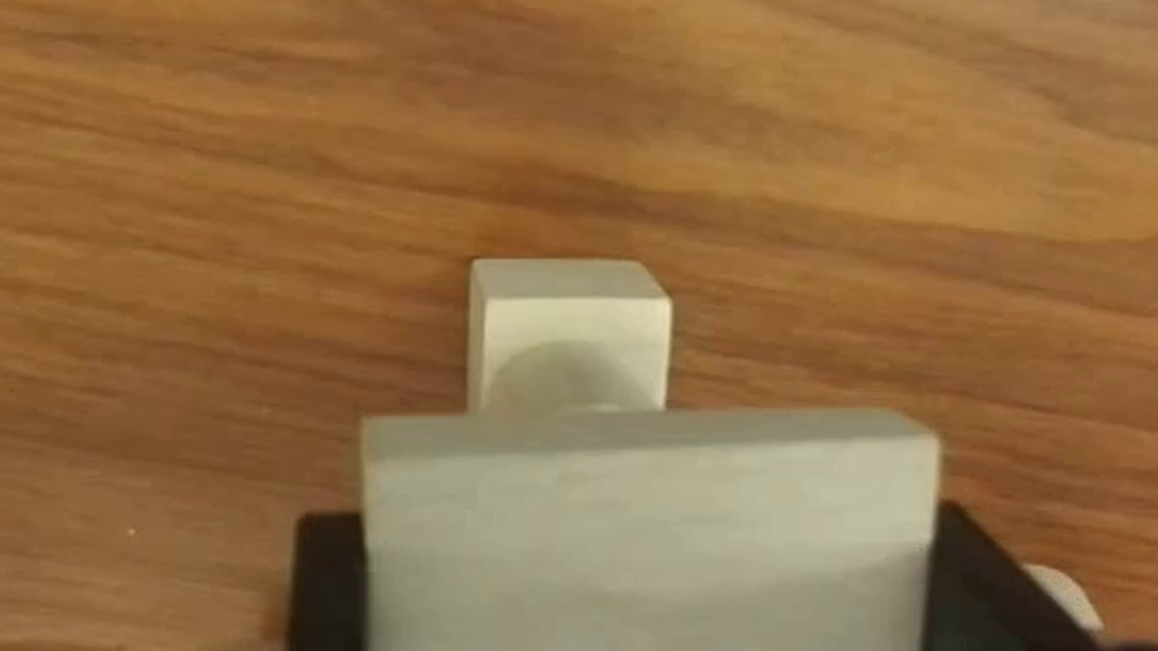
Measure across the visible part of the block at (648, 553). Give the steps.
Physical size ≈ 6.0 cm
Edge pixels: (365, 553), (931, 553)
Size in the image = 931 - 365 = 566 px
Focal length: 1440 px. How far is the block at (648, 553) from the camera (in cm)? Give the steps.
Distance = focal length · physical size / size in the image = 1440 · 6.0 / 566 = 15.3 cm
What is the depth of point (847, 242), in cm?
26.2
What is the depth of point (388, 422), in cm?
16.2
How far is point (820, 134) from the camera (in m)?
0.255
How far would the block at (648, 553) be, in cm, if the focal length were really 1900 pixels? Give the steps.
Distance = focal length · physical size / size in the image = 1900 · 6.0 / 566 = 20.1 cm
